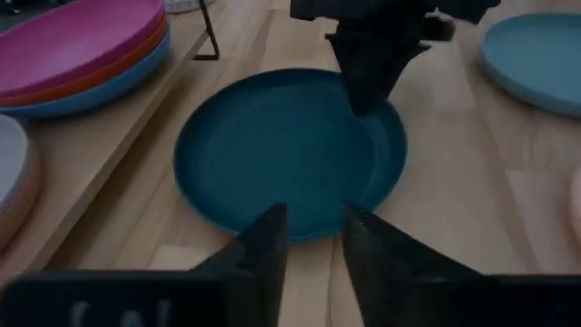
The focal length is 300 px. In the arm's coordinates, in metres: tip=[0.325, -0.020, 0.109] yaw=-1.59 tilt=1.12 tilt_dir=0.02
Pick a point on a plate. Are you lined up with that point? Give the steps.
Plate: pixel (289, 150)
Where the gripper would land if lowered straight down: (321, 313)
Error right in the picture ≈ -0.022 m
Error up in the picture ≈ 0.141 m
Picture right, in the arm's axes = (cos(yaw), sin(yaw)) = (cos(-1.59), sin(-1.59)) = (-0.019, -1.000)
Picture up, in the arm's axes = (-sin(yaw), cos(yaw)) = (1.000, -0.019)
Move = error right · picture right + error up · picture up = -0.022 · (-0.019, -1.000) + 0.141 · (1.000, -0.019) = (0.141, 0.019) m
Goal = tip + move = (0.325, -0.020) + (0.141, 0.019) = (0.466, -0.001) m
Distance to move = √(0.141² + 0.019²) = 0.142 m
Lined up (within 0.02 m)? 0.142 ≥ 0.02, so no
